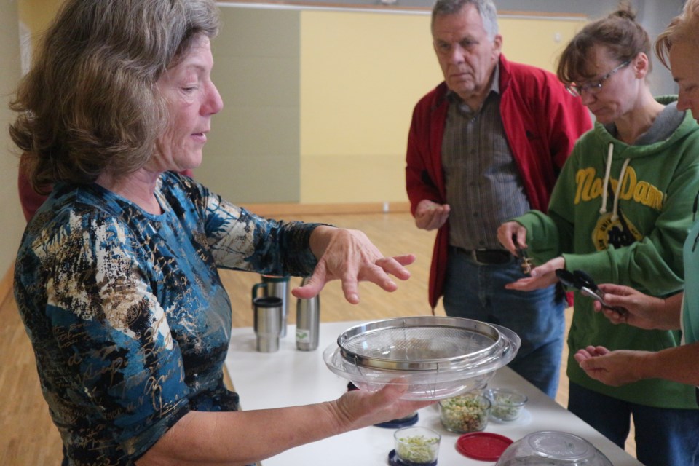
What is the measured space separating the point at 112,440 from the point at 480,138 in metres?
1.82

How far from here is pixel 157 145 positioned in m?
1.17

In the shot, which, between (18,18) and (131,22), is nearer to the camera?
(131,22)

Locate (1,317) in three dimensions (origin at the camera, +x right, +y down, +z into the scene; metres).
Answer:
(-2.47, 0.60, 5.00)

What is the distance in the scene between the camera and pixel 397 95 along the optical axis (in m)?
9.55

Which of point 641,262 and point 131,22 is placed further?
point 641,262

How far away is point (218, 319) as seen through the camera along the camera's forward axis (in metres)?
1.25

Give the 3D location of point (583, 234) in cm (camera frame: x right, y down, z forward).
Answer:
(69, 1, 207)

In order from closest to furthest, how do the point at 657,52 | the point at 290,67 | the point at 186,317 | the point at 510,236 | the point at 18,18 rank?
the point at 186,317
the point at 657,52
the point at 510,236
the point at 18,18
the point at 290,67

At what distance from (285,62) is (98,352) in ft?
28.0

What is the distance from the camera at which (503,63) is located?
2.54 m

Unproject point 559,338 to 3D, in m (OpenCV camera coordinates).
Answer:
(0.76, 0.38, 2.55)

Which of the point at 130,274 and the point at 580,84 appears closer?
the point at 130,274

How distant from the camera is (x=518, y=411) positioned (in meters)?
1.73

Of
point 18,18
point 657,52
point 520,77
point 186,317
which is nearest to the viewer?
point 186,317

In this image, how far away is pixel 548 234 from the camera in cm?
216

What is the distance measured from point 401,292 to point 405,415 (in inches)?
185

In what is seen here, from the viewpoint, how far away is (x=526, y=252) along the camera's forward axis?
7.14ft

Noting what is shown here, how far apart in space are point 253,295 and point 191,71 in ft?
5.15

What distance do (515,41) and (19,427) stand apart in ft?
26.8

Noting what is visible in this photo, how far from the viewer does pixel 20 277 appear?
1041 millimetres

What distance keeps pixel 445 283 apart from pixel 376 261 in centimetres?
145

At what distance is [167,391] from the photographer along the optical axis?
1.01m
